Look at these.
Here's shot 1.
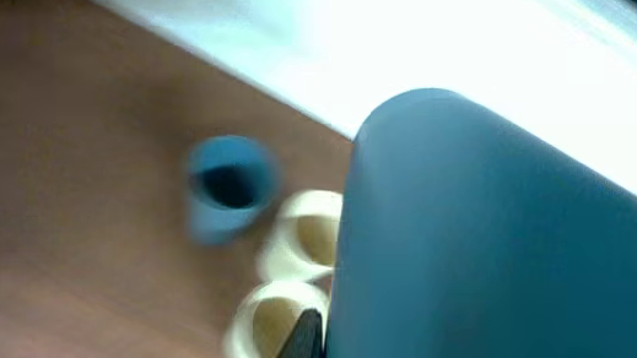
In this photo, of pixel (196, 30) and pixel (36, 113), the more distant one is pixel (196, 30).
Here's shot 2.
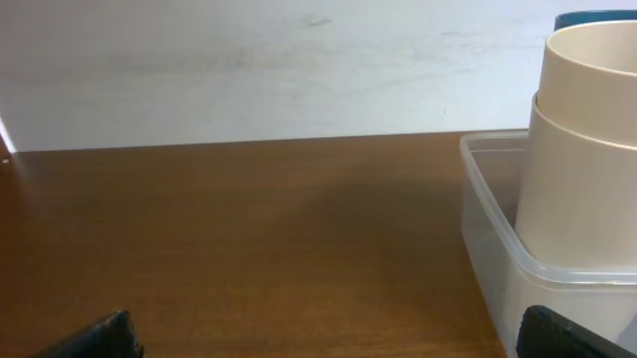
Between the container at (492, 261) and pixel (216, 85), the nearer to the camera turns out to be the container at (492, 261).
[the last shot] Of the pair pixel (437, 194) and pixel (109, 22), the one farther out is pixel (109, 22).
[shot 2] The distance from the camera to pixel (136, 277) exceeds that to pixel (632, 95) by 0.222 m.
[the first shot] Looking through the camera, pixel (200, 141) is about 0.622 m away.
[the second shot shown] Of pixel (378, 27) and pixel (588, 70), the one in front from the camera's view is pixel (588, 70).
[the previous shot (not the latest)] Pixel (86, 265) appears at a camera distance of 0.497 m.
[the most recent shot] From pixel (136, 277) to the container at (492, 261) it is 0.308 m.
